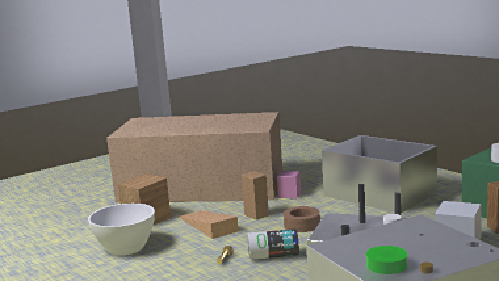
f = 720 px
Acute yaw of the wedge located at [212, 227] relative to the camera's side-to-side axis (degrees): 59°
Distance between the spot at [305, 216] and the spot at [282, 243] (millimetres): 132 mm
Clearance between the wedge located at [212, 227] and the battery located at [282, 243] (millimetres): 72 mm
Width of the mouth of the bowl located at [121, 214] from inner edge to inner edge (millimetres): 83 mm
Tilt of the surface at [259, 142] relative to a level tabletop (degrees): 90°
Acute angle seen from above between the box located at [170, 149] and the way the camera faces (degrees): 80°
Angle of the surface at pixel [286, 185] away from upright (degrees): 0°
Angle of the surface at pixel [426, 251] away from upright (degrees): 90°
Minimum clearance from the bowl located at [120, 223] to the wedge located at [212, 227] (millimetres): 68 mm
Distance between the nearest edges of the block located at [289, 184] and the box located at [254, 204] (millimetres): 61 mm
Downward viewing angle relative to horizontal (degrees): 15°
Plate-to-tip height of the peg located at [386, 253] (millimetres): 13 mm
